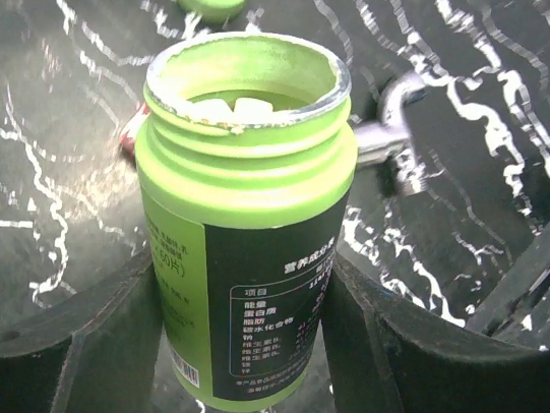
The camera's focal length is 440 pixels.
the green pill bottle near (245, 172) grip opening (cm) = 4
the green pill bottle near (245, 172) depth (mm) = 82
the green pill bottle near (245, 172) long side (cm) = 11
